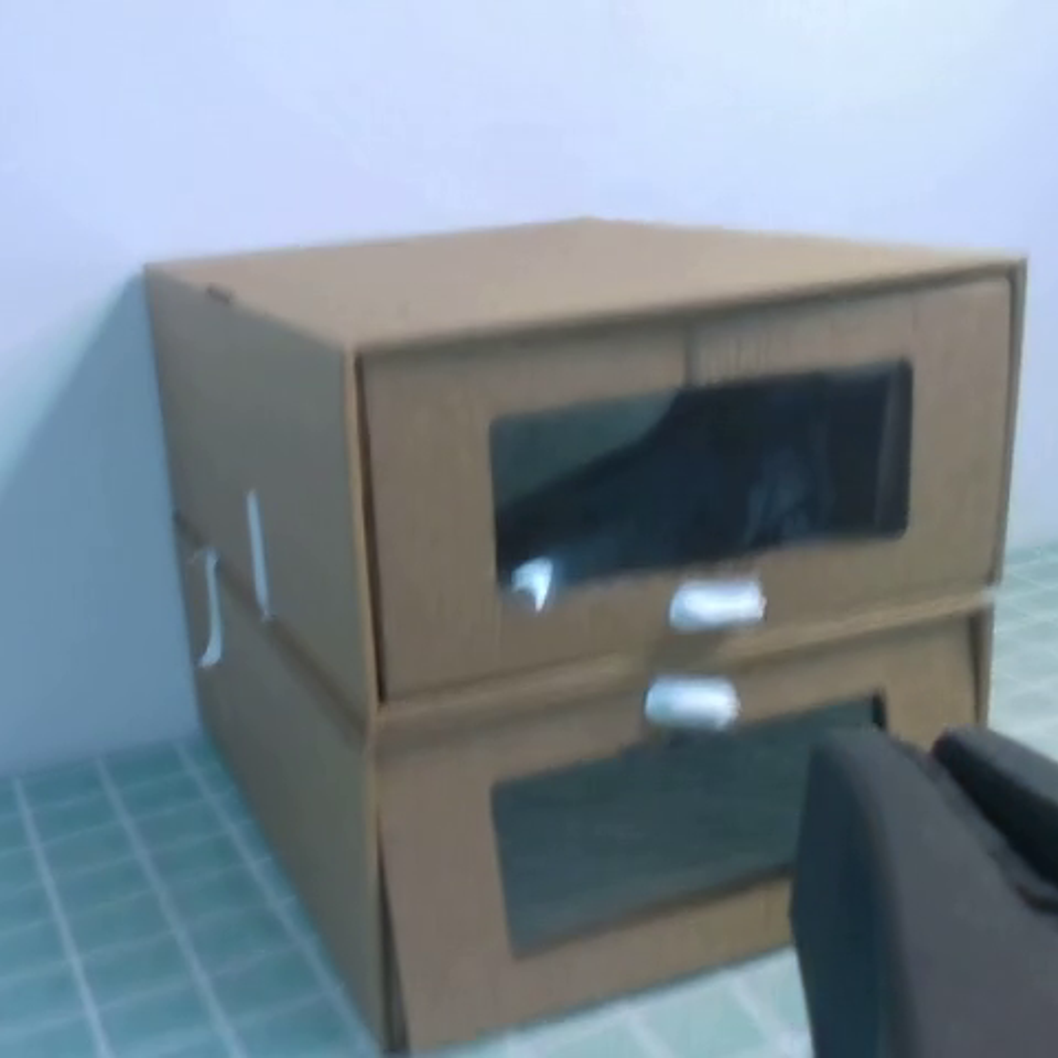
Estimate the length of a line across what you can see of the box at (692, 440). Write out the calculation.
True size ≈ 34.7 cm
Edges: (180, 498), (1012, 405)
Size in pixels = √((1012 − 180)² + (498 − 405)²) = 837 px
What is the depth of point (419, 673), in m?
0.431
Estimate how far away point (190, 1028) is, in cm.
47.1
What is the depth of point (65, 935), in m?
0.530
